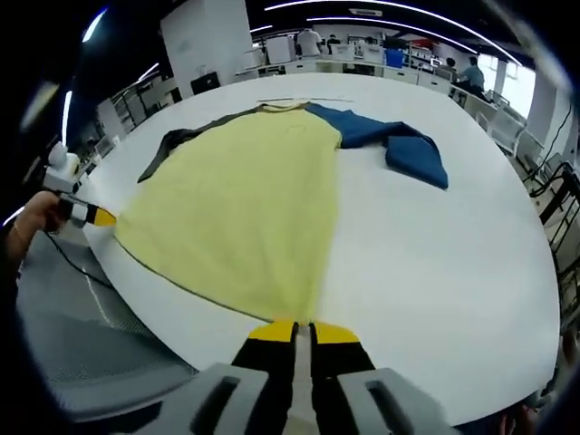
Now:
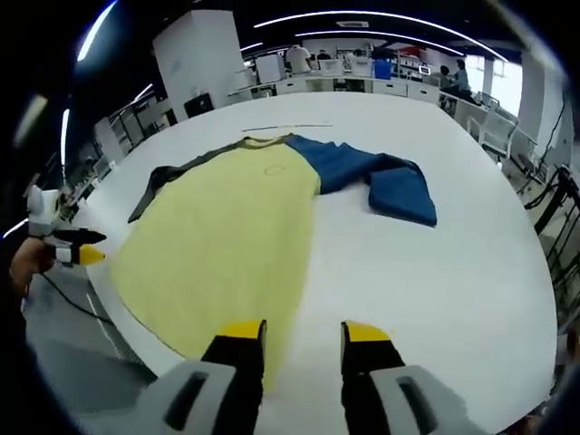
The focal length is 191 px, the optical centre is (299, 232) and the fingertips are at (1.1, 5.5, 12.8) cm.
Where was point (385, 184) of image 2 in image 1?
[401, 147]
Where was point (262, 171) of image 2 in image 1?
[283, 131]
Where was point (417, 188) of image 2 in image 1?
[431, 155]
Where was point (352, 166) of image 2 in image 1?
[371, 129]
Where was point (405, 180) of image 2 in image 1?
[420, 147]
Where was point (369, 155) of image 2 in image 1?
[385, 124]
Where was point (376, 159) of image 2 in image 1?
[393, 126]
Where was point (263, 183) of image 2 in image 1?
[284, 140]
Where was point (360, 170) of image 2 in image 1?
[379, 133]
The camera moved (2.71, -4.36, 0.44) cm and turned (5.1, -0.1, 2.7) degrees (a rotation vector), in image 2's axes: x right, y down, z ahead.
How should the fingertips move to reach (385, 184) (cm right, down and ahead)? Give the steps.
Same point in image 1: (401, 147)
Lens distortion: too large to triangulate
Estimated depth ≈ 22.4 cm
Right of the camera ≈ 11.1 cm
Down from the camera ≈ -6.2 cm
From the fingertips = (right, down, depth) − fingertips = (11.1, -6.2, 22.4) − (1.1, 5.5, 12.8) = (10.0, -11.7, 9.6) cm
Would closing now pinch that exact spot? no
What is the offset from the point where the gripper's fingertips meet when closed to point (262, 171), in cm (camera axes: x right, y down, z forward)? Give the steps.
Same point in image 1: (283, 131)
Lens distortion: too large to triangulate
Estimated depth ≈ 30.8 cm
Right of the camera ≈ -6.3 cm
Down from the camera ≈ -10.4 cm
From the fingertips = (right, down, depth) − fingertips = (-6.3, -10.4, 30.8) − (1.1, 5.5, 12.8) = (-7.4, -15.9, 18.0) cm
Would closing now pinch that exact spot? no
